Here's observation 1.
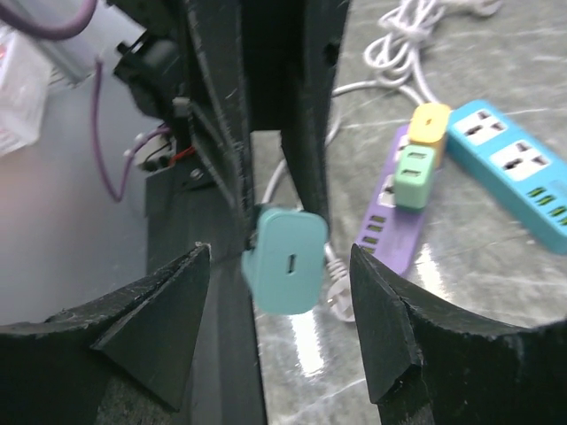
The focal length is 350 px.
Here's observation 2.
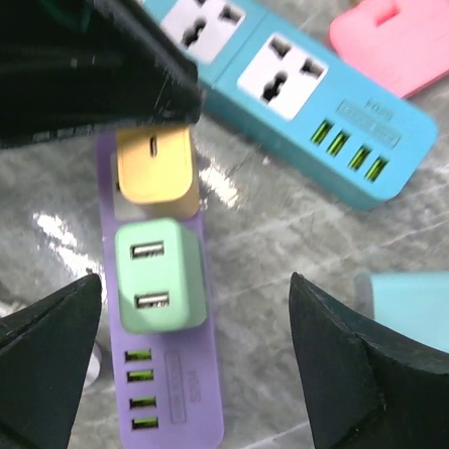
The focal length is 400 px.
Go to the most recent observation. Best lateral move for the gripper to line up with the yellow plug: left.
